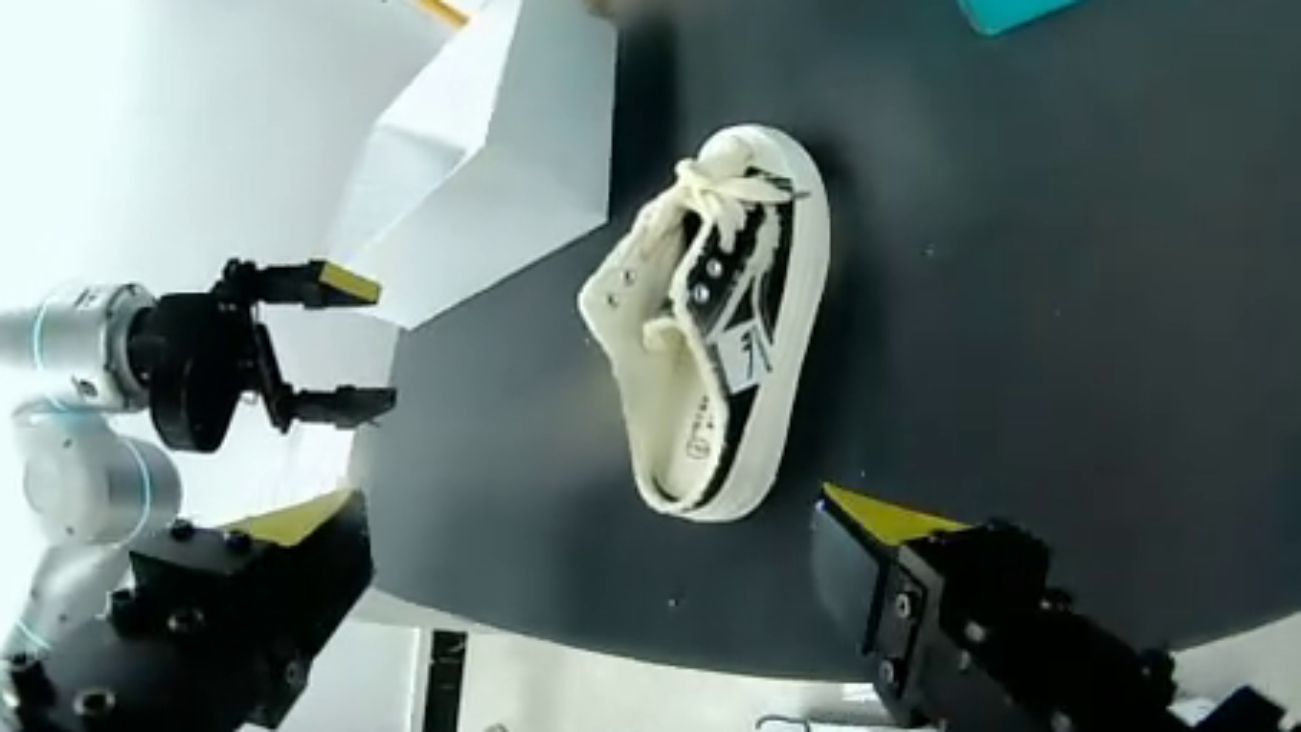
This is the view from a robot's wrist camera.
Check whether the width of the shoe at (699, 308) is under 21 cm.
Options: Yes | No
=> Yes
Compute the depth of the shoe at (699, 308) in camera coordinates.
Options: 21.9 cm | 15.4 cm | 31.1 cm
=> 31.1 cm
